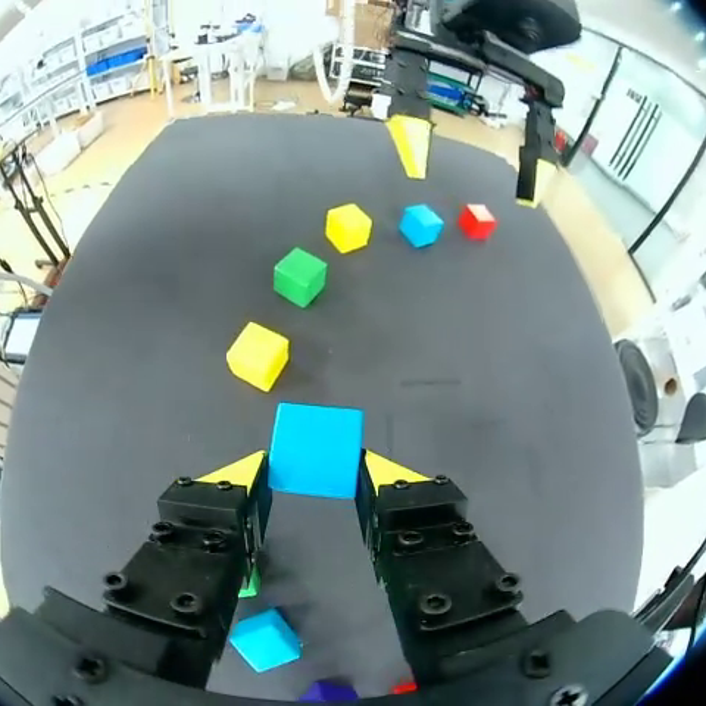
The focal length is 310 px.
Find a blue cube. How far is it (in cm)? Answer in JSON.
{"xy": [315, 446], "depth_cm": 10.0}
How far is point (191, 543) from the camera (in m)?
0.05
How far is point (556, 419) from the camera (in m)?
0.22
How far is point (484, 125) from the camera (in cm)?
276.5
